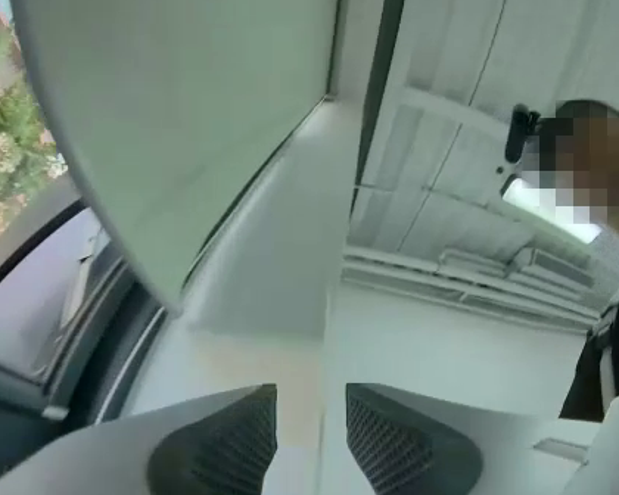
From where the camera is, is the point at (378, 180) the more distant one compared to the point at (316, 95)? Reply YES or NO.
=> YES.
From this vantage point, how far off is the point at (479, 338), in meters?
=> About 1.83 metres.
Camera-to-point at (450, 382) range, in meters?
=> About 1.52 metres.
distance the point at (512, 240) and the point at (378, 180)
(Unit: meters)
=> About 1.44 metres.
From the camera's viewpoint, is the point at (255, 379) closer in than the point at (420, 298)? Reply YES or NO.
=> YES.
